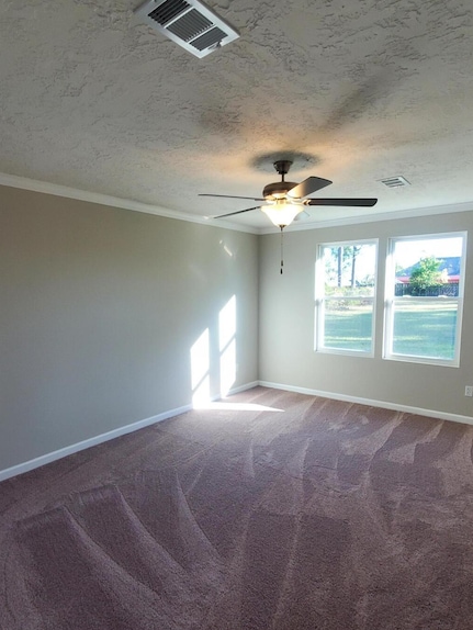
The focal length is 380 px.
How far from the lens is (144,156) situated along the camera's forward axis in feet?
9.20

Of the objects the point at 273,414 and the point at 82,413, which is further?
the point at 273,414

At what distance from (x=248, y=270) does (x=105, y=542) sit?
4.24 metres

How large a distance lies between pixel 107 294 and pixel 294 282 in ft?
9.32

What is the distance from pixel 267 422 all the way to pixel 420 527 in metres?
2.23

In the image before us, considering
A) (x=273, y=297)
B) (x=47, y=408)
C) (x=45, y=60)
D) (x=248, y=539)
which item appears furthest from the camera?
(x=273, y=297)

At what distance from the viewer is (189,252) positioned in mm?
4894

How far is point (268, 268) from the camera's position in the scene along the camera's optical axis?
19.7ft

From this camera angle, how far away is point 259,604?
6.03 feet

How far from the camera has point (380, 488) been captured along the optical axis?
9.72 feet

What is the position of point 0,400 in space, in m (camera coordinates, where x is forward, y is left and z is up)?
(3.14, 1.96, -0.72)

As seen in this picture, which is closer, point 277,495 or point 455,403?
point 277,495

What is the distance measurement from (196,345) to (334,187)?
8.33 feet

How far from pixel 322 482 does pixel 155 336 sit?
96.2 inches

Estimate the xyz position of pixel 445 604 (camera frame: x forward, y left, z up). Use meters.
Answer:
(1.84, -1.05, -1.47)

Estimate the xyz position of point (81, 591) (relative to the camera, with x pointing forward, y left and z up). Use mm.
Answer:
(1932, 816, -1463)

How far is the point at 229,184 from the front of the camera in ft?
11.8

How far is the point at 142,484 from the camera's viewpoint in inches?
120

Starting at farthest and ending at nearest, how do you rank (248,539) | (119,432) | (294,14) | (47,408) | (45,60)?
(119,432), (47,408), (248,539), (45,60), (294,14)

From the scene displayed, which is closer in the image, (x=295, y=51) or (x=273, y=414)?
(x=295, y=51)

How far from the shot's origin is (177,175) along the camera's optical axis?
10.7 feet

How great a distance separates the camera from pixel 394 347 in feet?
16.4

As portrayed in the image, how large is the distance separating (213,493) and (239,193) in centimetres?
281
